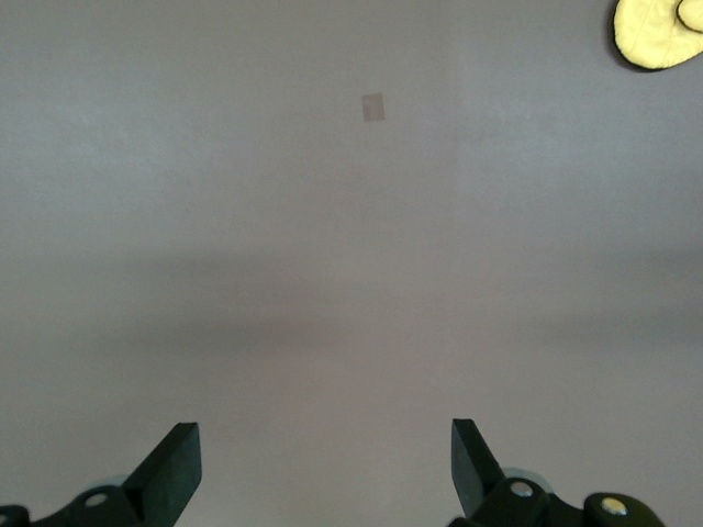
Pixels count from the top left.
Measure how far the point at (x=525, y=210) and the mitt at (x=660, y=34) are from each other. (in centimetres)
22.3
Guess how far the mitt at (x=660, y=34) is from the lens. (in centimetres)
44.8
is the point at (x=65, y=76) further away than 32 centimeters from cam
yes
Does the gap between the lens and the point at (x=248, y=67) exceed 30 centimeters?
yes
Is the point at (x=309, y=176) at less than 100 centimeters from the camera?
yes
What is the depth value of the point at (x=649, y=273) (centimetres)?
50.8
